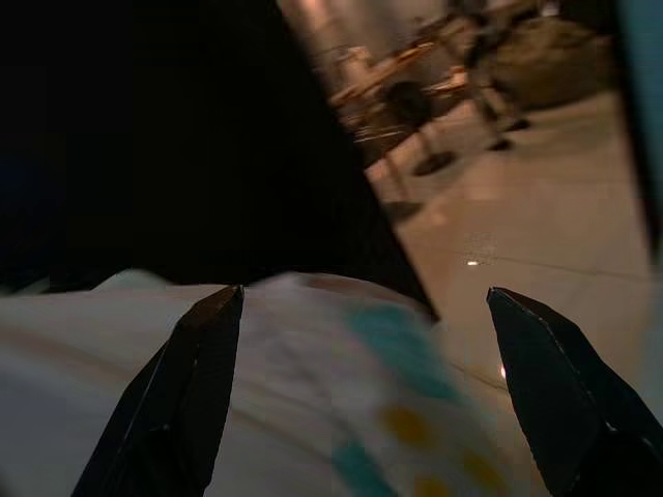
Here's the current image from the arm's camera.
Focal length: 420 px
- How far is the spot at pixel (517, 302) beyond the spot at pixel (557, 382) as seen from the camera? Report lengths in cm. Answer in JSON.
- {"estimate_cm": 2.1}
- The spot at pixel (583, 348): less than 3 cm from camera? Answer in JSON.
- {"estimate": false}
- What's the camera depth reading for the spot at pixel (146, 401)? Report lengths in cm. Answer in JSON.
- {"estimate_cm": 7.1}
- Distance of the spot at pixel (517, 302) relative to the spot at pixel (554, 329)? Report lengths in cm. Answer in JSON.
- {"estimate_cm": 1.6}
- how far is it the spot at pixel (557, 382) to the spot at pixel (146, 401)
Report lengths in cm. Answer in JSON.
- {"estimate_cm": 7.5}
